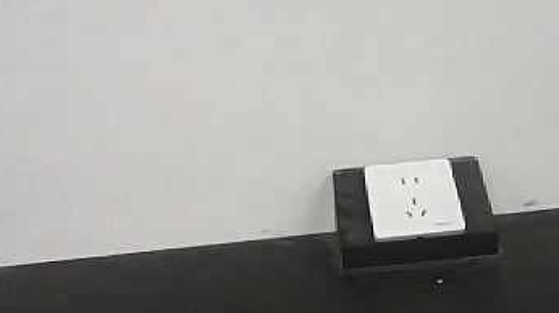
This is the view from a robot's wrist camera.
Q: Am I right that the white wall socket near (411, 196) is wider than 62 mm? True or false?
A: True
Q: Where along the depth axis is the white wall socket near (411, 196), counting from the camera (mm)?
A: Around 757 mm
